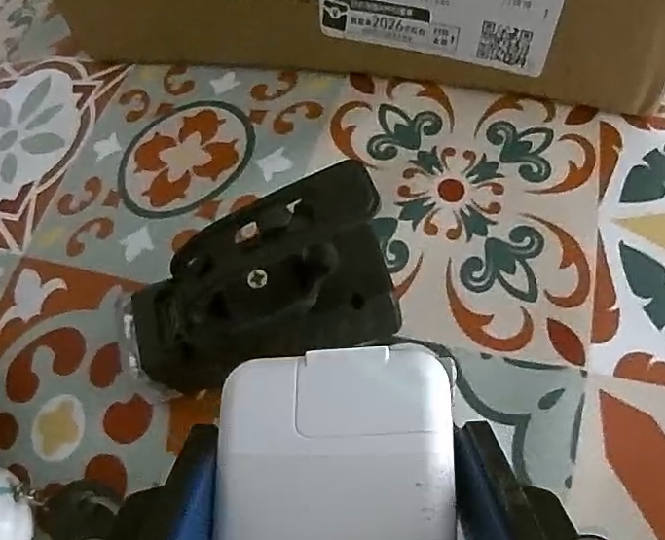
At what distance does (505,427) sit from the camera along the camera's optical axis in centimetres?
14.2

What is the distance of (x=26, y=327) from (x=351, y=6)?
0.147 m

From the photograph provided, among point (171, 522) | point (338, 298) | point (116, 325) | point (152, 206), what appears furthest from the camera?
point (152, 206)

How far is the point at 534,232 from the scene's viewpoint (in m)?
0.168

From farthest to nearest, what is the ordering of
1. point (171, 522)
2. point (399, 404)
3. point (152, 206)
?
point (152, 206) > point (399, 404) > point (171, 522)

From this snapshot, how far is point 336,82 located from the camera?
0.211 m

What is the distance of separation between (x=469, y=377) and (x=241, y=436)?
0.229 ft

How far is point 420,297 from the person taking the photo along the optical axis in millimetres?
163

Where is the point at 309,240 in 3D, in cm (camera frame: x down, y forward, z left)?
(-0.6, 12.1, 0.5)

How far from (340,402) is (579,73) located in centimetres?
13.7

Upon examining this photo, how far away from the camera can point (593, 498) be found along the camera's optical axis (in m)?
0.129

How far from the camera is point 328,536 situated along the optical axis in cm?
9.3

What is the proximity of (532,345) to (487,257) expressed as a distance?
29 millimetres

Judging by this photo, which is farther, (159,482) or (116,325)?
(116,325)

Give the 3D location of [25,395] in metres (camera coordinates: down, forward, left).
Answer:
(0.038, 0.165, 0.094)

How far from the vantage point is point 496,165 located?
0.182 m

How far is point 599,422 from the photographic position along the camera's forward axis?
0.453 feet

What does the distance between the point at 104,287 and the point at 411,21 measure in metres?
0.128

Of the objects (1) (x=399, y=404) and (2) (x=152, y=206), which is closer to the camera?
(1) (x=399, y=404)

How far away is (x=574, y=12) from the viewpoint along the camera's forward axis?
0.154m

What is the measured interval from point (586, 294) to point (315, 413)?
3.63 inches

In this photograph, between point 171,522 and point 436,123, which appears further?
point 436,123

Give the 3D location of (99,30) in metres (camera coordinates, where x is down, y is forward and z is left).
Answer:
(-0.098, 0.218, 0.094)
